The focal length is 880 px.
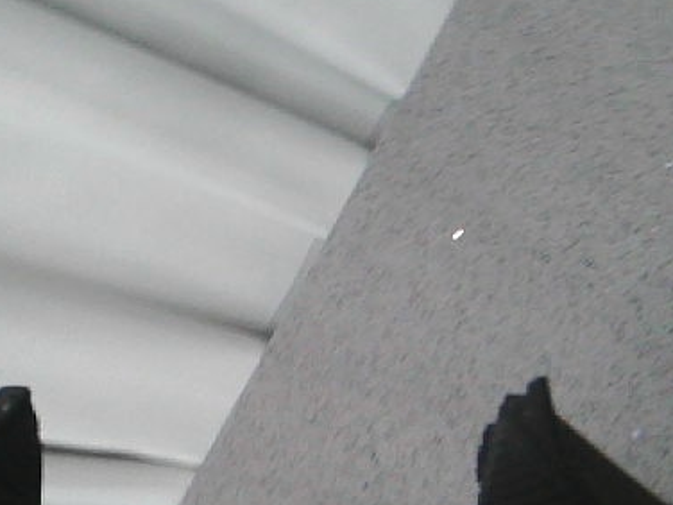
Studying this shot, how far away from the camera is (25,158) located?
0.485 meters

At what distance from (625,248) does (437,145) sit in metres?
0.149

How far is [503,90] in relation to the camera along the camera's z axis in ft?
1.822

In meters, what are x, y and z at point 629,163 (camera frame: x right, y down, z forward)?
(0.156, -0.048, 0.486)

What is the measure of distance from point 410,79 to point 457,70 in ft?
0.119

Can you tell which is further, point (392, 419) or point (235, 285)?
point (235, 285)

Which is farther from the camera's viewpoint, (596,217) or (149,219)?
(149,219)

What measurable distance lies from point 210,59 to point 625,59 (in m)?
0.239

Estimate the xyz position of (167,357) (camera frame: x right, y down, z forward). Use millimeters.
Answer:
(-112, 69, 579)

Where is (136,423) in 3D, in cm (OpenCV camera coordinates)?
(-13.2, 11.3, 58.3)

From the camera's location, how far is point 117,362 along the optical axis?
0.554 m

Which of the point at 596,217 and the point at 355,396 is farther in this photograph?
the point at 355,396

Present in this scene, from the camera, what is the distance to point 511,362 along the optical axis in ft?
1.637

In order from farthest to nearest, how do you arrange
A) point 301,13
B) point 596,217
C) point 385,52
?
1. point 385,52
2. point 301,13
3. point 596,217

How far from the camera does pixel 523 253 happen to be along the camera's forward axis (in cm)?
51.3

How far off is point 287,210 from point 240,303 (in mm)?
88

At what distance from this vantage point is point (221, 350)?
0.609m

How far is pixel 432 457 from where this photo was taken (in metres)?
0.515

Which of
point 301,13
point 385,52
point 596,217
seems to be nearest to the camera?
point 596,217

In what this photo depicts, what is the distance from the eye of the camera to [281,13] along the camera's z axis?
51.9 centimetres

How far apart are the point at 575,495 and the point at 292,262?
21.12 inches

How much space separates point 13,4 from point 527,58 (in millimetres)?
305

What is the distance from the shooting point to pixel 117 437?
57.7 cm
